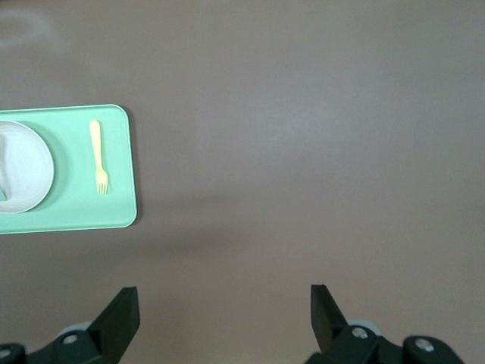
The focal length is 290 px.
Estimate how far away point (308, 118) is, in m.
0.624
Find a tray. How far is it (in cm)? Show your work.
Position in the image: (73, 206)
Edge pixels: (62, 107), (68, 230)
Size in pixels = sqrt((68 - 62)**2 + (230 - 107)**2) = 123 px
Physical size ~ 26.8 cm
Depth = focal length * physical size / size in pixels = 290 * 26.8 / 123 = 63.2 cm
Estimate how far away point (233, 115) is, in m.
0.624
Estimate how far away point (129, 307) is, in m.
0.139
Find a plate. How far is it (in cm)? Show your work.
Position in the image: (26, 158)
Edge pixels: (26, 127), (26, 210)
Size in pixels = 210 - 127 = 83 px
Physical size ~ 18.0 cm
Depth = focal length * physical size / size in pixels = 290 * 18.0 / 83 = 62.9 cm
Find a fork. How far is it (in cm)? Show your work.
Position in the image: (95, 129)
Edge pixels: (94, 119), (103, 193)
Size in pixels = sqrt((103 - 94)**2 + (193 - 119)**2) = 75 px
Physical size ~ 15.9 cm
Depth = focal length * physical size / size in pixels = 290 * 15.9 / 75 = 61.5 cm
